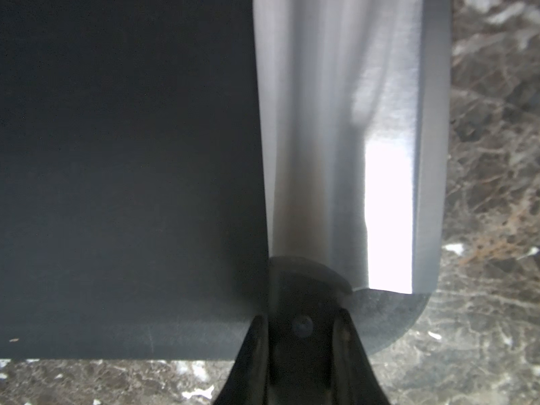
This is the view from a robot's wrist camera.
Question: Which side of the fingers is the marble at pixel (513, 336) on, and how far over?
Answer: right 10.2 centimeters

